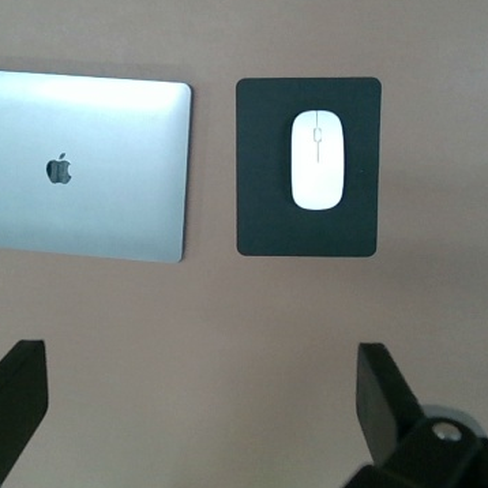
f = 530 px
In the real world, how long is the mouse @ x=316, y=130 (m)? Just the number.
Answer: 0.109
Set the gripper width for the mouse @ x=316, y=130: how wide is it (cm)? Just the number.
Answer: 5.8
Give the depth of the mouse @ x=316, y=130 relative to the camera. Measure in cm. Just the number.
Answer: 57.9
